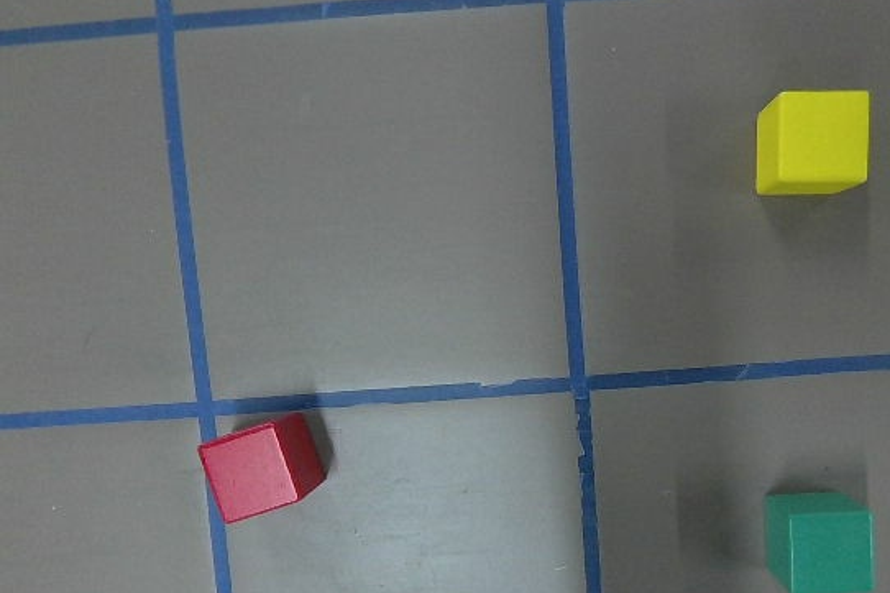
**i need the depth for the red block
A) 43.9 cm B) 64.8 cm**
A

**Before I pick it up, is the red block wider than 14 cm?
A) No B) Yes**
A

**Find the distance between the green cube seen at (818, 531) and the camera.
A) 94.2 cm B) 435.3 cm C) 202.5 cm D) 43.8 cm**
D

